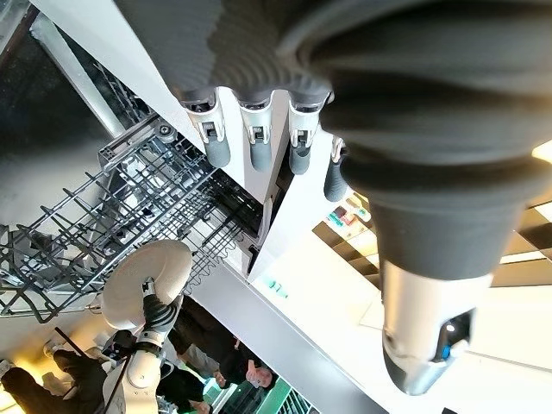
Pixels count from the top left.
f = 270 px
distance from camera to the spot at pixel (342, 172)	75mm
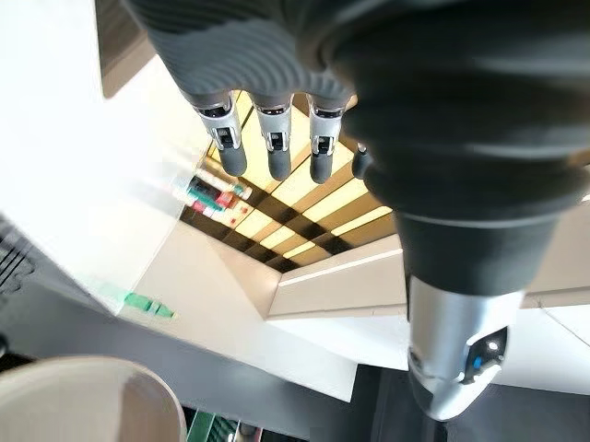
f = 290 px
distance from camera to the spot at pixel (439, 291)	86mm
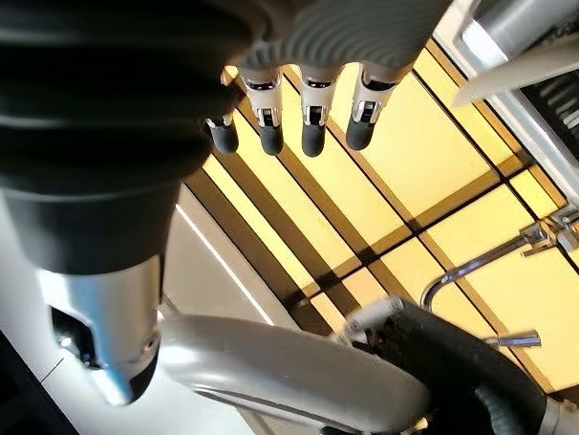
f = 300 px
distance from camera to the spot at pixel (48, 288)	63mm
